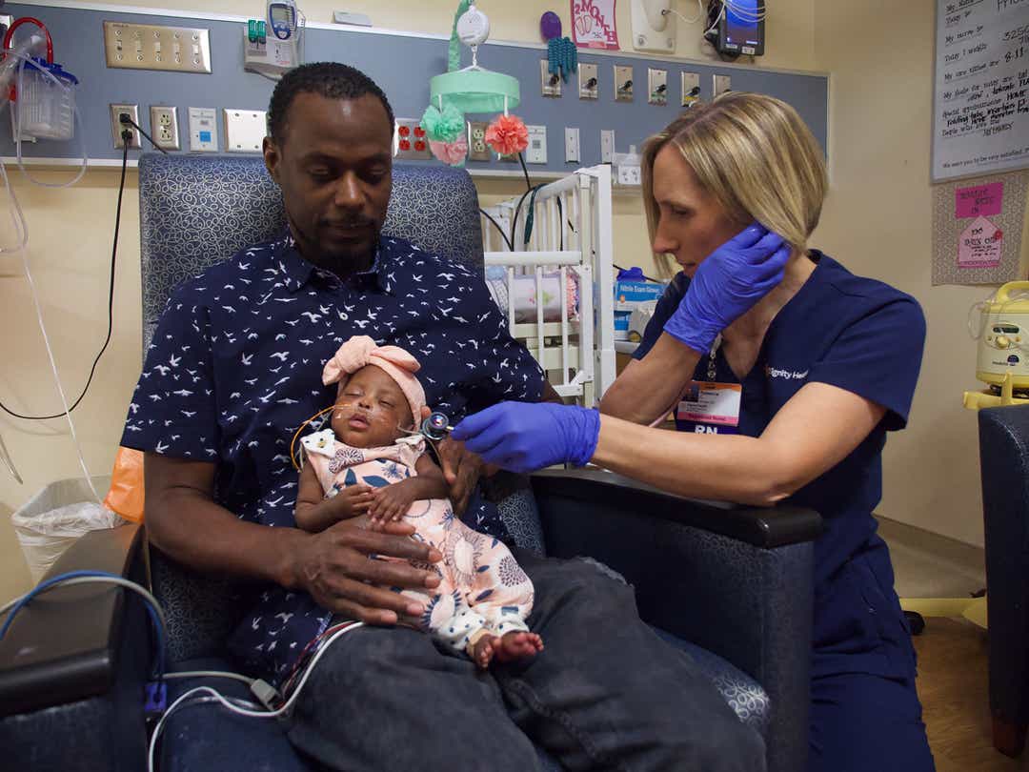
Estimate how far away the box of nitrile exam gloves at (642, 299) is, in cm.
232.2
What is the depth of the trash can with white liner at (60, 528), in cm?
181.7
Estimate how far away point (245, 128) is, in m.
2.154
